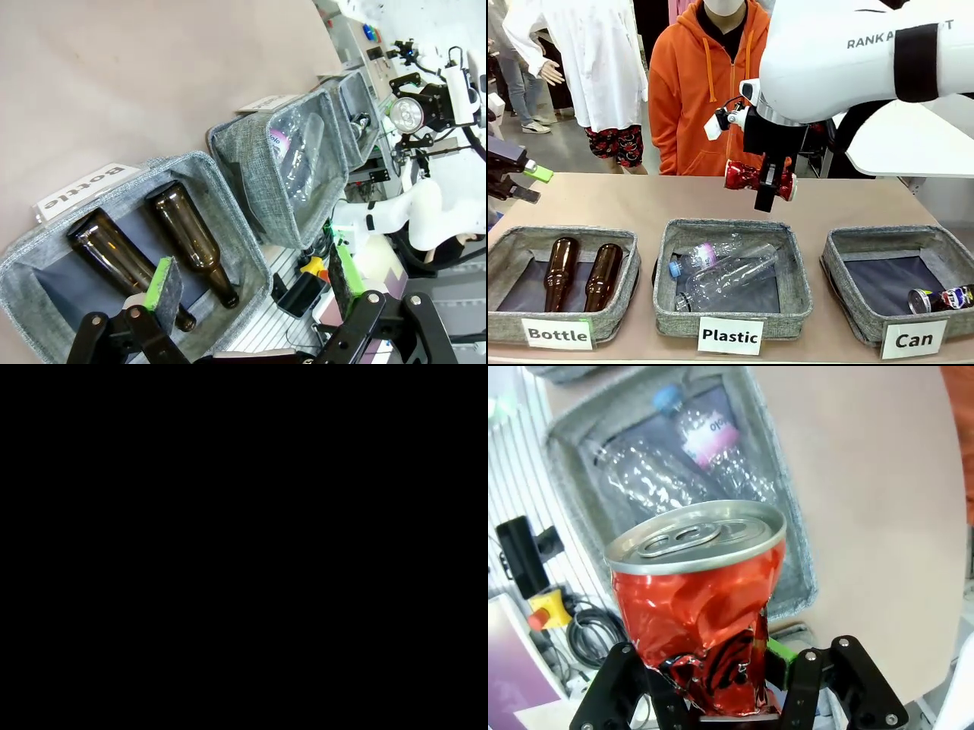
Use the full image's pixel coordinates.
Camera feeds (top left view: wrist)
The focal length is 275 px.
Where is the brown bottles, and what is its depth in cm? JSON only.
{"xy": [182, 239], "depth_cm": 33.3}
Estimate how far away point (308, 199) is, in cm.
57.5
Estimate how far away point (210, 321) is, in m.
0.350
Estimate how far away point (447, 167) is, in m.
2.576
